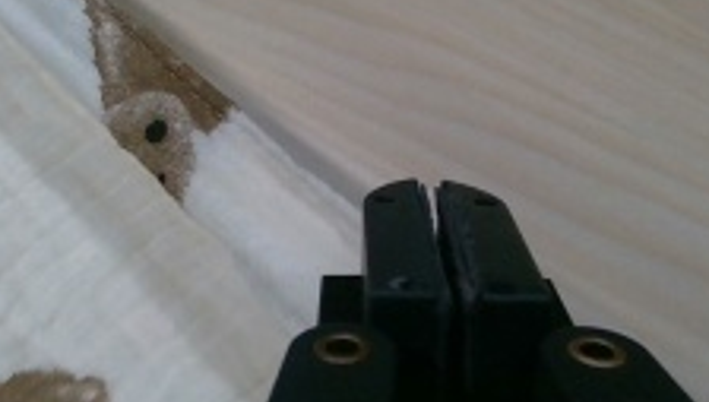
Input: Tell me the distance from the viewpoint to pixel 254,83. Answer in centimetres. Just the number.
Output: 20.7
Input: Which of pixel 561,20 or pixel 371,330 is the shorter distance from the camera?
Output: pixel 371,330
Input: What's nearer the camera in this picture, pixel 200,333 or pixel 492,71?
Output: pixel 200,333
